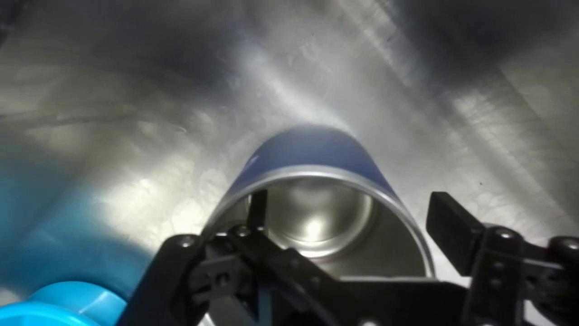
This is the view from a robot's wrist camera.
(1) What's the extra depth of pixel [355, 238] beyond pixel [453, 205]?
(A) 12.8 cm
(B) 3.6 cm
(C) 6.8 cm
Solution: C
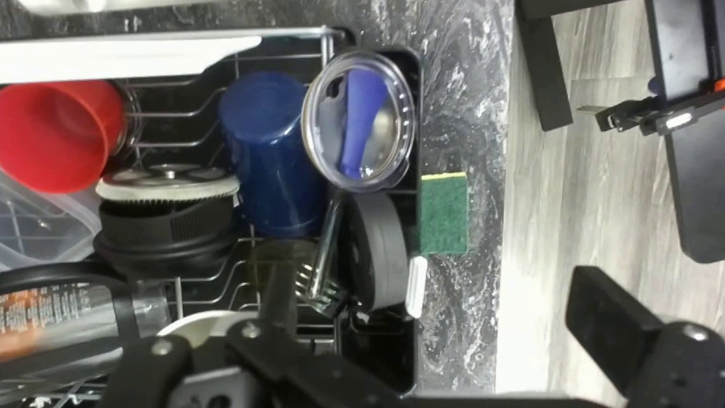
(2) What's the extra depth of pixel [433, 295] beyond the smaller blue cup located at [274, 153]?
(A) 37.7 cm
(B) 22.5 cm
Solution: B
